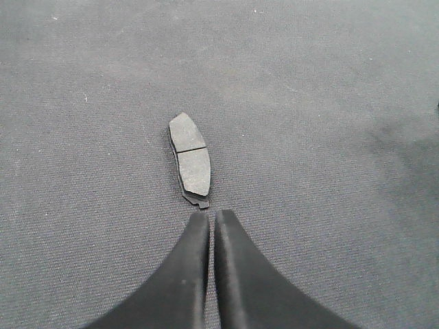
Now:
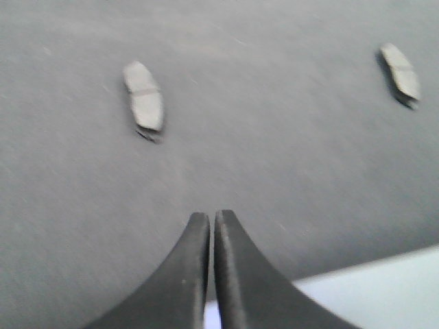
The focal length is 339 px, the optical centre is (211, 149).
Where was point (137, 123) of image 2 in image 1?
[183, 187]
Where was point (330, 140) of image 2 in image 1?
[395, 210]
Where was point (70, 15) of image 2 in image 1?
[110, 54]
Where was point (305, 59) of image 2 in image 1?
[362, 110]
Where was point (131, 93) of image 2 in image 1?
[176, 151]
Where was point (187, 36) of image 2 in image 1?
[234, 81]
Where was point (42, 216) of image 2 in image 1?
[80, 300]
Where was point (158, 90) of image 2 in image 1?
[205, 147]
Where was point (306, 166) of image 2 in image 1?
[370, 242]
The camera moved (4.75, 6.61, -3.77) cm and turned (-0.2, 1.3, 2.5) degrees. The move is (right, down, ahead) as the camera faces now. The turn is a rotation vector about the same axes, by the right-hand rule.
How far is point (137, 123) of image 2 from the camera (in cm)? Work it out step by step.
Match in image 1: (183, 187)
Lens distortion: small
Corrected for the turn = (183, 187) rotated by (0.2, -1.3, -2.5) degrees = (177, 187)
Disparity in y = 187 - 123 = 64 px
Pixels from centre = 187 - 149 = 38 px
Depth = (focal length * move down - pixels from centre * move ahead) / disparity = (339 * 6.61 - 38 * (-3.77)) / 64 = (2240.79 - (-143.26)) / 64 = 2384.05 / 64 = 37.3 cm
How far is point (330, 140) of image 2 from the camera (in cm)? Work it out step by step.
Match in image 1: (395, 210)
Lens distortion: small
Corrected for the turn = (395, 210) rotated by (0.2, -1.3, -2.5) degrees = (387, 200)
Disparity in y = 200 - 140 = 60 px
Pixels from centre = 200 - 149 = 51 px
Depth = (focal length * move down - pixels from centre * move ahead) / disparity = (339 * 6.61 - 51 * (-3.77)) / 60 = (2240.79 - (-192.27)) / 60 = 2433.06 / 60 = 40.6 cm
